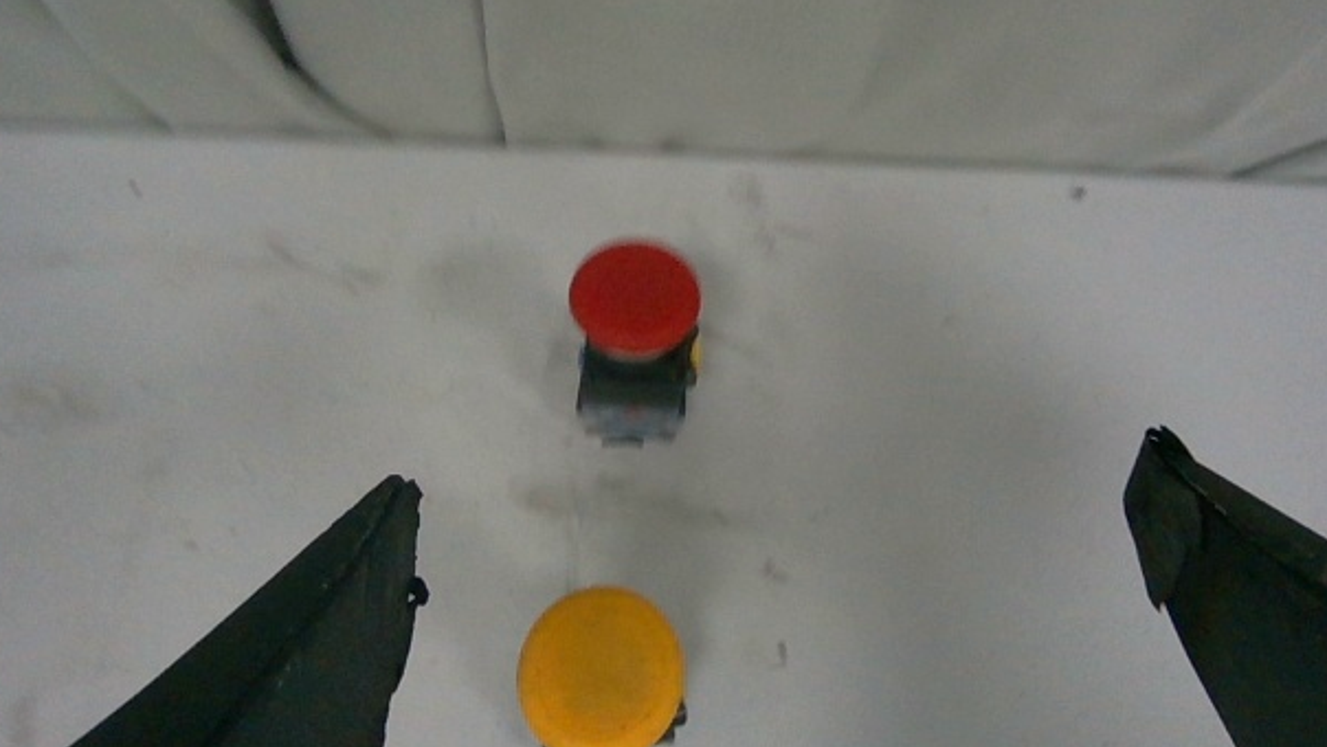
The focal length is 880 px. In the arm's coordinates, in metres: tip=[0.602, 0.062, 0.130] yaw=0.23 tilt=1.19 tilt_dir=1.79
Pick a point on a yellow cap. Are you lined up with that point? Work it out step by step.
Yellow cap: at (598, 662)
Going straight down, the gripper lands at: (685, 712)
Gap right in the picture: about -0.019 m
Gap up in the picture: about 0.010 m
Picture right, in the arm's axes = (cos(yaw), sin(yaw)) = (cos(0.23), sin(0.23)) = (0.974, 0.228)
Picture up, in the arm's axes = (-sin(yaw), cos(yaw)) = (-0.228, 0.974)
Move = gap right * picture right + gap up * picture up = -0.019 * (0.974, 0.228) + 0.010 * (-0.228, 0.974) = (-0.021, 0.005) m
Target = tip + move = (0.602, 0.062) + (-0.021, 0.005) = (0.581, 0.067) m
Distance to move = sqrt((-0.021)^2 + 0.005^2) = 0.022 m
Lined up (within 0.02 m)? 0.022 >= 0.02, so no
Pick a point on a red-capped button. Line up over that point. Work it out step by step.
Red-capped button: at (633, 295)
Going straight down, the gripper lands at: (685, 712)
Gap right in the picture: about -0.016 m
Gap up in the picture: about 0.107 m
Picture right, in the arm's axes = (cos(yaw), sin(yaw)) = (cos(0.23), sin(0.23)) = (0.974, 0.228)
Picture up, in the arm's axes = (-sin(yaw), cos(yaw)) = (-0.228, 0.974)
Move = gap right * picture right + gap up * picture up = -0.016 * (0.974, 0.228) + 0.107 * (-0.228, 0.974) = (-0.040, 0.101) m
Target = tip + move = (0.602, 0.062) + (-0.040, 0.101) = (0.562, 0.163) m
Distance to move = sqrt((-0.040)^2 + 0.101^2) = 0.109 m
Lined up before the move (within 0.02 m)? 0.109 >= 0.02, so no
